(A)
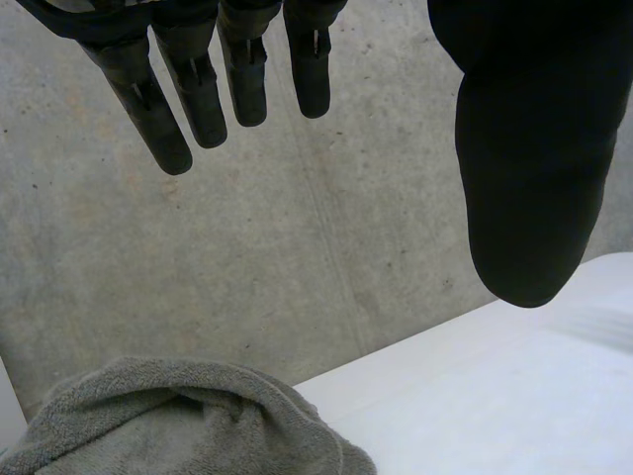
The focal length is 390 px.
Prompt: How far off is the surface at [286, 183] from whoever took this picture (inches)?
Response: 28.2

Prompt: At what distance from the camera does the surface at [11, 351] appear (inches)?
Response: 24.0

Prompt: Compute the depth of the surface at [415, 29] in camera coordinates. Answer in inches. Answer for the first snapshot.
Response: 30.7

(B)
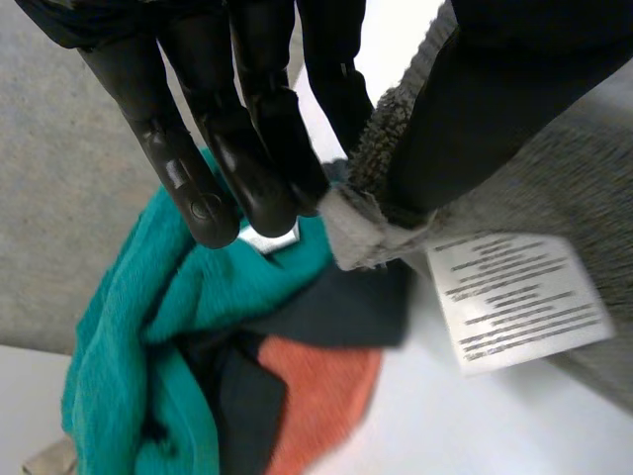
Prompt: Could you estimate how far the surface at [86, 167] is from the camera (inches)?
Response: 20.5

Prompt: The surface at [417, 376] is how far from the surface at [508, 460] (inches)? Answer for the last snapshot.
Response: 2.2

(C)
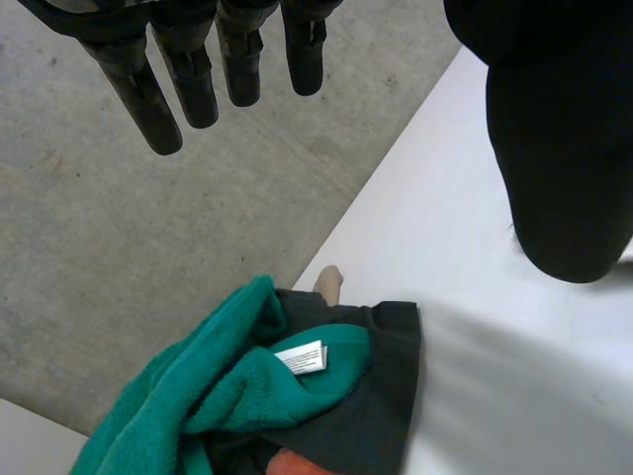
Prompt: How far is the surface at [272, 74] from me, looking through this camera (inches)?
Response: 25.4

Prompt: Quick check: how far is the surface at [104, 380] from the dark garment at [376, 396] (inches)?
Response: 20.0

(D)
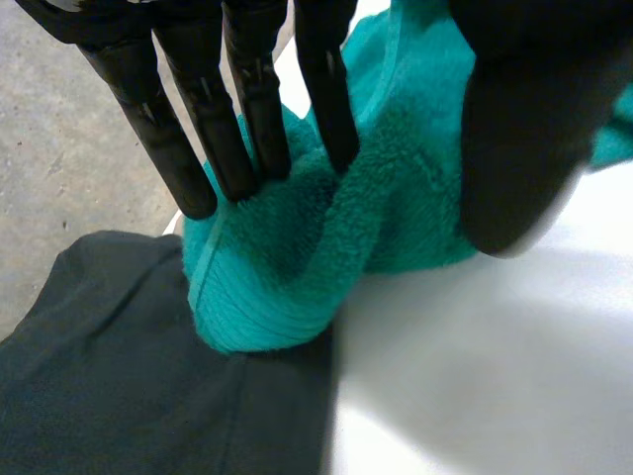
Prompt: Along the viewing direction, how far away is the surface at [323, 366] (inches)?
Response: 5.9

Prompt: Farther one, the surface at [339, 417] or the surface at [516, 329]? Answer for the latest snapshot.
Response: surface at [339, 417]

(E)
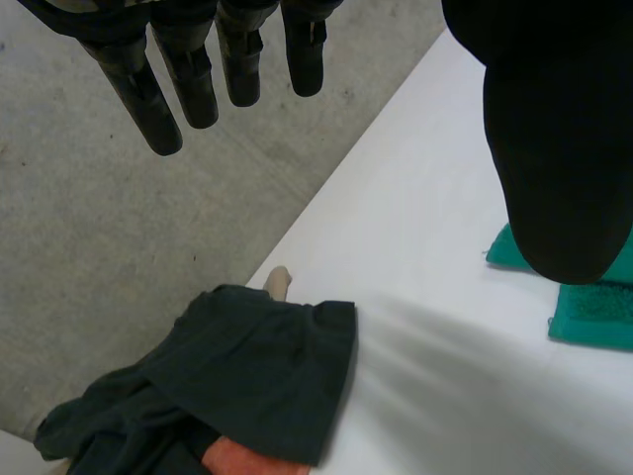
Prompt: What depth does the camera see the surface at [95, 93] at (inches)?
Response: 22.8

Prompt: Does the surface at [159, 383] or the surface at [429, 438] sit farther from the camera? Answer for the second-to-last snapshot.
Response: surface at [159, 383]

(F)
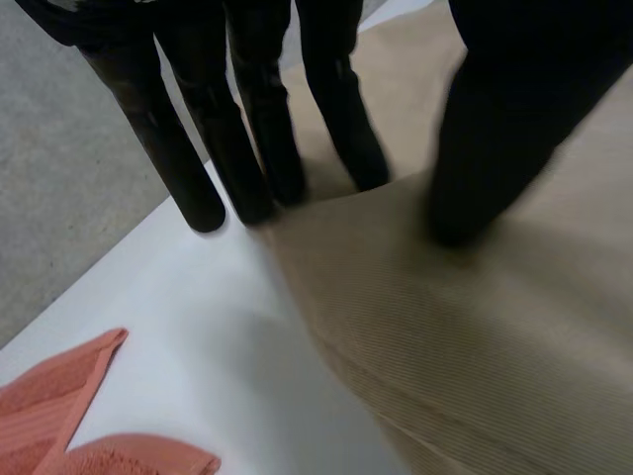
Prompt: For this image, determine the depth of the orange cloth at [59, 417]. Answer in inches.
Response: 8.9

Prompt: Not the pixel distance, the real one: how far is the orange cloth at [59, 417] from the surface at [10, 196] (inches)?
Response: 12.2

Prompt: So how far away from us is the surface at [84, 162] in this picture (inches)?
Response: 18.3

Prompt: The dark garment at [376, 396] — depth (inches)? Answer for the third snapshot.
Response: 11.1

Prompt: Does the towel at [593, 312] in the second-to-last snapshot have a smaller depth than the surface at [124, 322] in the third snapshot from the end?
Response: no

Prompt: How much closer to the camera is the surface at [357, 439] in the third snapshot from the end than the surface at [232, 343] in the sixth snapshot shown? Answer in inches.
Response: 2.3

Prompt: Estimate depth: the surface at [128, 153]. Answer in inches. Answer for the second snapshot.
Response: 21.0

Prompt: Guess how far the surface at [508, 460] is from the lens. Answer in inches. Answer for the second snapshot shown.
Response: 6.4

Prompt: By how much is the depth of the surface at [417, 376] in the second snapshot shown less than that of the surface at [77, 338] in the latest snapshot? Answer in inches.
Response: 4.1

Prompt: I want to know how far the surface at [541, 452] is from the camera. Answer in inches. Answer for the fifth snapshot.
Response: 7.4

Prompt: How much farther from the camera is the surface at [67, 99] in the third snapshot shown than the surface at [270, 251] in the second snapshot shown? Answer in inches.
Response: 11.7

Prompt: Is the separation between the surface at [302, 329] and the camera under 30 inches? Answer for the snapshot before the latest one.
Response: yes

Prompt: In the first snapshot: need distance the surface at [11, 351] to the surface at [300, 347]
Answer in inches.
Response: 18.4

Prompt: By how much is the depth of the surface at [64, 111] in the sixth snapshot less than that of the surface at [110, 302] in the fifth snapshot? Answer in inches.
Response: 6.4

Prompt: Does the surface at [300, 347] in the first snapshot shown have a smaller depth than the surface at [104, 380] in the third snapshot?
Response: no

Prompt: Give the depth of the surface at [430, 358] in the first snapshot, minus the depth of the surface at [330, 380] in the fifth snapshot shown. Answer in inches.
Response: 13.9

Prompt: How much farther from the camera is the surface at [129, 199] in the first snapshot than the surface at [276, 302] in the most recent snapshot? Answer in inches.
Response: 17.8

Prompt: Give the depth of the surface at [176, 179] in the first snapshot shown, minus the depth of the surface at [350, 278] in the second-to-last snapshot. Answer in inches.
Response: 9.5

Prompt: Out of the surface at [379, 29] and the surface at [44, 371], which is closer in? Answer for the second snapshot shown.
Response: surface at [379, 29]

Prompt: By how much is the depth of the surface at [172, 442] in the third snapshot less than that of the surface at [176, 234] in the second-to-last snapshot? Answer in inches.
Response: 14.4

